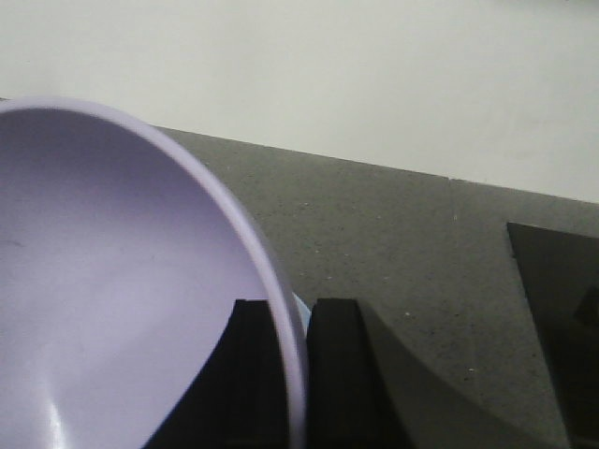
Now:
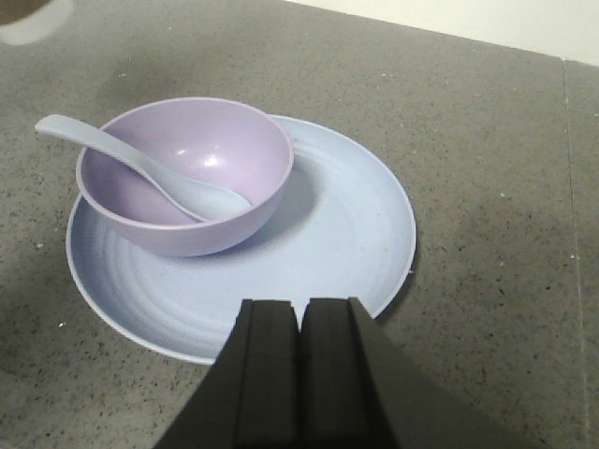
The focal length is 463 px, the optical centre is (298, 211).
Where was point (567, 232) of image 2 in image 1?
[464, 345]
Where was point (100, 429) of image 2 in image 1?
out of view
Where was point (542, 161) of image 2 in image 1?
[438, 277]
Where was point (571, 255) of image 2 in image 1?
[469, 368]
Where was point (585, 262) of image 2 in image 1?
[481, 373]
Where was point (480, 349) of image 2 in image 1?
out of view
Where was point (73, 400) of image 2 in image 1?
out of view
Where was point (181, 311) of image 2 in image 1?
out of view
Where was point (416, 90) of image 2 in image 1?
[328, 216]
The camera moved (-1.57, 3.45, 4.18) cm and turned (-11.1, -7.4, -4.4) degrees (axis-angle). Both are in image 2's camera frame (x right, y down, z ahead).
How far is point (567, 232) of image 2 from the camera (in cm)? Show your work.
In image 1: (464, 345)
Lens distortion: small
Corrected for the turn = (464, 345) rotated by (11.1, 7.4, 4.4) degrees = (519, 271)
Disparity in x = 519 - 567 = -48 px
Pixels from centre = 519 - 298 = 221 px
Depth = (focal length * move right - pixels from centre * move ahead) / disparity = (463 * (-1.57) - 221 * 4.18) / (-48) = (-726.91 - 923.78) / (-48) = -1650.69 / (-48) = 34.4 cm
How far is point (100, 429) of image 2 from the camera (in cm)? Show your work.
In image 1: out of view, so can't triangulate
Estimated depth ≈ 23.5 cm
